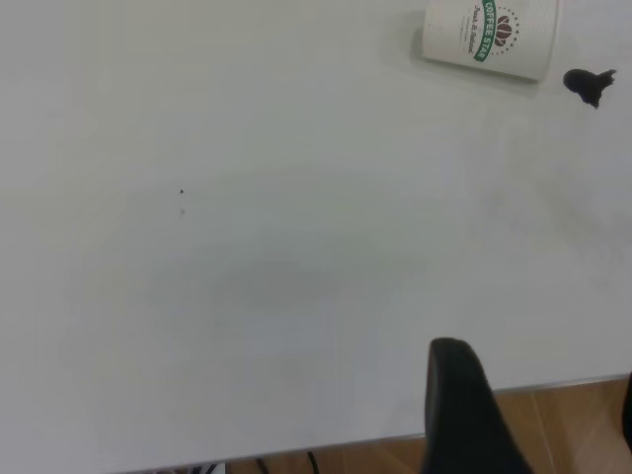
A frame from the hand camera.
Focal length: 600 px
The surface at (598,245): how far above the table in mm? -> 0
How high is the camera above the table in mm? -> 474
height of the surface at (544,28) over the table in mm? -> 71
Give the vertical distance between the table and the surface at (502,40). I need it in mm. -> 60
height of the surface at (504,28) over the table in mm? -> 68
